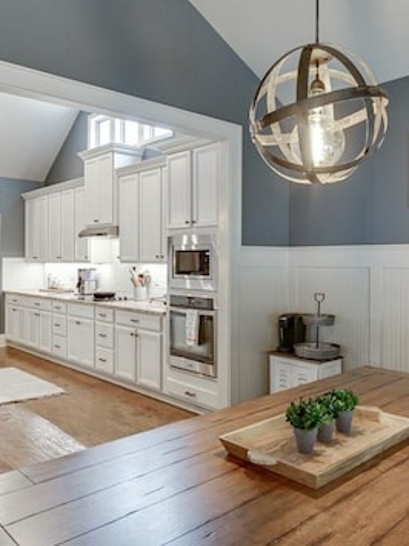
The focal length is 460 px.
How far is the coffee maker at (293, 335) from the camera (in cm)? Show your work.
Edge pixels: (291, 312), (291, 352)
True span: about 34.1 cm
Span in the image = 352 - 312 = 40 px
Depth = focal length * true span / span in the image = 460 * 34.1 / 40 = 392.1 cm
